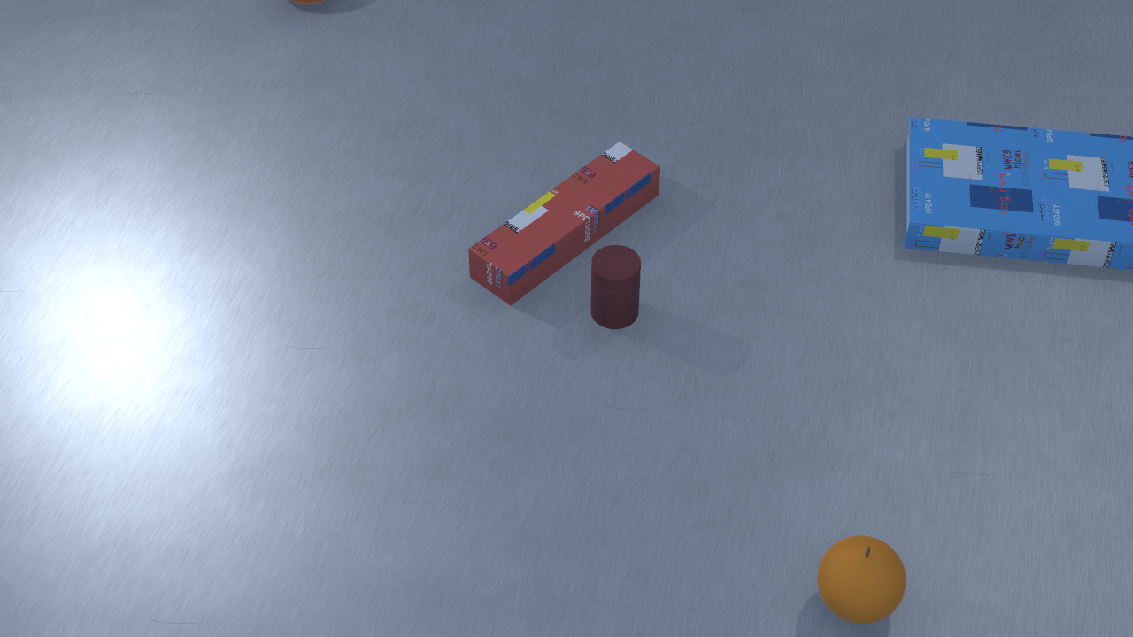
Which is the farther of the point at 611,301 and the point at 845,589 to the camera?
the point at 611,301

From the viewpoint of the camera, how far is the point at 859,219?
143.0cm

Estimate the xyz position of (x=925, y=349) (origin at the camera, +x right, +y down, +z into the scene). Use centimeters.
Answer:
(28.8, 2.4, 132.8)

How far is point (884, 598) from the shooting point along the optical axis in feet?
3.666

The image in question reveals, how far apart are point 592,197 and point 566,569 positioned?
355 mm

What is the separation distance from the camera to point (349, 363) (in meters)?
1.317

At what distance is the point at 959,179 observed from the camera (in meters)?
1.423

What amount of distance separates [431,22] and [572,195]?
0.319 m

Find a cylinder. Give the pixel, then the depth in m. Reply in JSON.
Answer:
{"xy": [615, 287], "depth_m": 1.306}

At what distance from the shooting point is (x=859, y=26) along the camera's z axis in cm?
161.6

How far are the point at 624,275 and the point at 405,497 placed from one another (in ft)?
0.809

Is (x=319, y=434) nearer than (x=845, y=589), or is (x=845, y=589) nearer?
(x=845, y=589)

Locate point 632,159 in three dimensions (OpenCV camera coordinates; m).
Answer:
(0.057, -0.137, 1.431)

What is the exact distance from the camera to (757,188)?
145.8 cm

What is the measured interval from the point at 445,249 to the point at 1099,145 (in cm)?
58.0

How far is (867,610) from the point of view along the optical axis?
1.119m

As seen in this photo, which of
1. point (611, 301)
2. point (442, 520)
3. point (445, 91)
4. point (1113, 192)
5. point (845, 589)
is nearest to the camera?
point (845, 589)

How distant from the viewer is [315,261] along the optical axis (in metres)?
1.395
